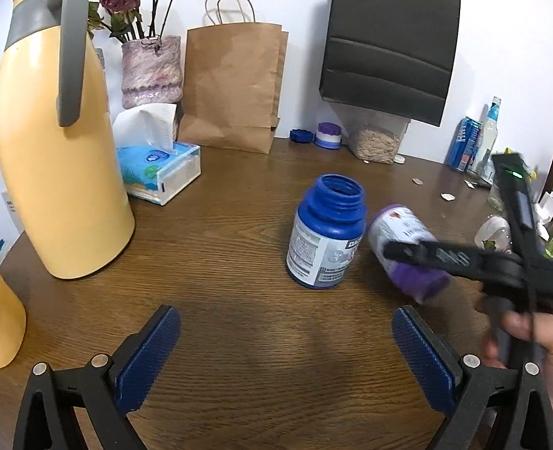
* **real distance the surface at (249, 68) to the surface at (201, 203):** 28.2 centimeters
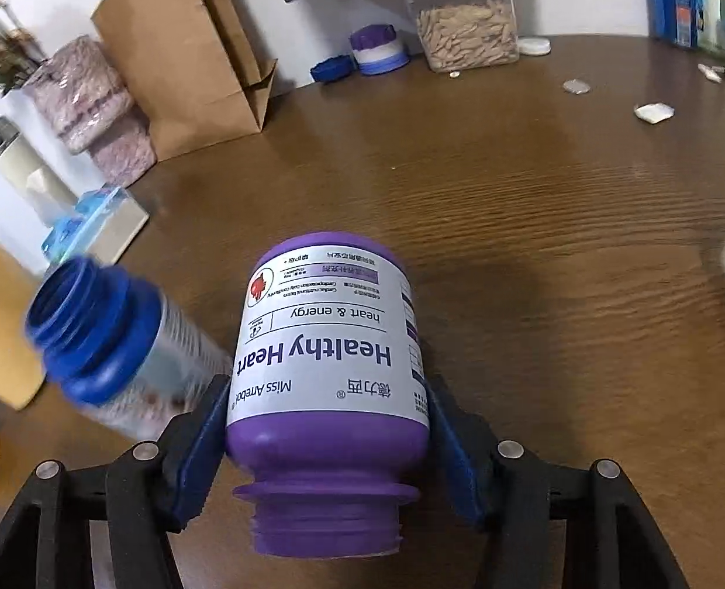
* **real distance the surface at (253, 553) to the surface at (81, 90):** 52.3 centimeters
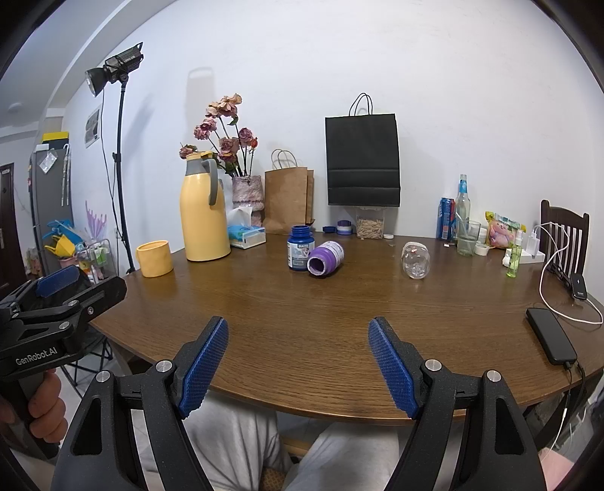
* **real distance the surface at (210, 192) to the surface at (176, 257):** 26.1 centimeters
